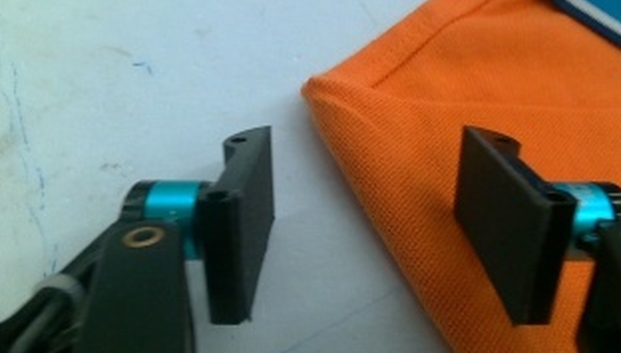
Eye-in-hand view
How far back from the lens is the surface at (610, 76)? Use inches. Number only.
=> 5.2
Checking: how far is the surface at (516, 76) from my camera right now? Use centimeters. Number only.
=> 12.9
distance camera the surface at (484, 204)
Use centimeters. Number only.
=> 8.5
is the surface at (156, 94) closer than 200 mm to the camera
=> Yep.
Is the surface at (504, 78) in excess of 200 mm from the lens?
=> Nope.
